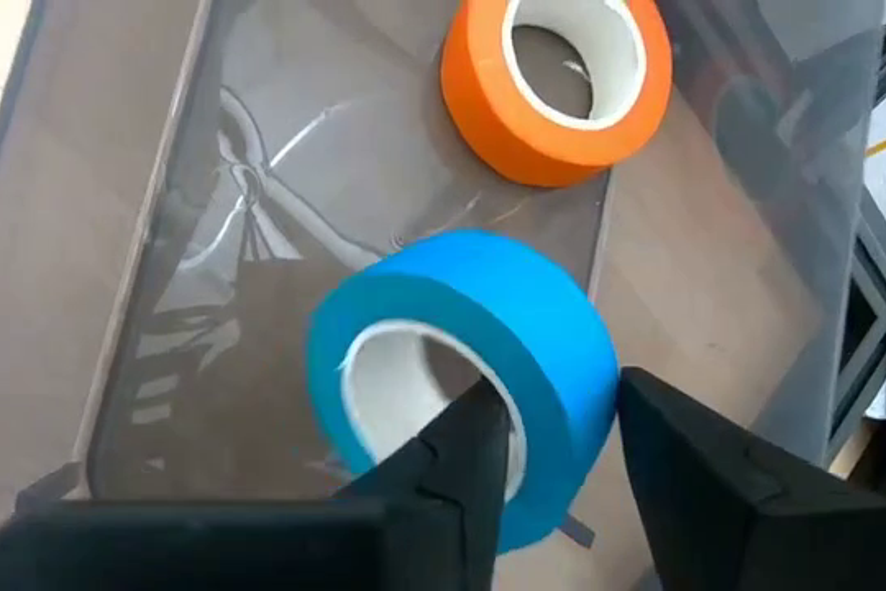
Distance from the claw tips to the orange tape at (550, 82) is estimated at 103 millimeters.
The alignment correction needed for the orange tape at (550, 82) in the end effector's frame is 2 millimeters to the right and 61 millimeters up.
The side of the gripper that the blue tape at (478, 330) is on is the left.
